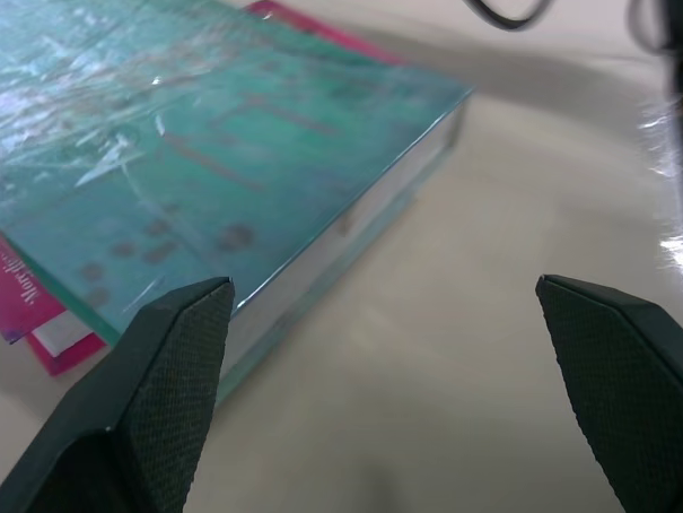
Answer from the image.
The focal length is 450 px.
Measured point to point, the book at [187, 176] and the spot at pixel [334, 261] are 6 cm apart.
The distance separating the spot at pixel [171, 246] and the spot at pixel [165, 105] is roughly 7 cm.
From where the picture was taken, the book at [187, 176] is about 14 cm away.
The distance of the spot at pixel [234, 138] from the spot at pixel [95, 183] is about 5 cm.
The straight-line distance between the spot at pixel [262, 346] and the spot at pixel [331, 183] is 6 cm.
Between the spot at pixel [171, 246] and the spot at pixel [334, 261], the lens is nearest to the spot at pixel [171, 246].
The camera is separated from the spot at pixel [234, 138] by 16 cm.
